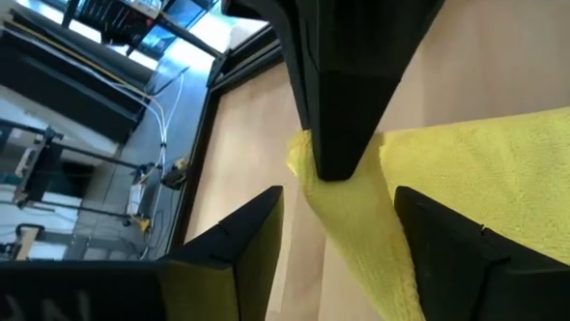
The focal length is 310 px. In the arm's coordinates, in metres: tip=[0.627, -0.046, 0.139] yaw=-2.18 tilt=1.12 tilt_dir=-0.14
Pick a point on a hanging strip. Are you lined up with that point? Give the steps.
Hanging strip: at (362, 234)
Spot straight below the gripper: (340, 204)
Error right in the image: about 0.005 m
Error up in the image: about -0.010 m
Image right, in the arm's axes = (cos(yaw), sin(yaw)) = (cos(-2.18), sin(-2.18)) = (-0.572, -0.820)
Image up, in the arm's axes = (-sin(yaw), cos(yaw)) = (0.820, -0.572)
Move = error right * image right + error up * image up = 0.005 * (-0.572, -0.820) + (-0.010) * (0.820, -0.572) = (-0.011, 0.002) m
Goal = tip + move = (0.627, -0.046) + (-0.011, 0.002) = (0.616, -0.044) m
Length of the move = sqrt((-0.011)^2 + 0.002^2) = 0.011 m
Lined up (within 0.02 m)? 0.011 < 0.02, so yes
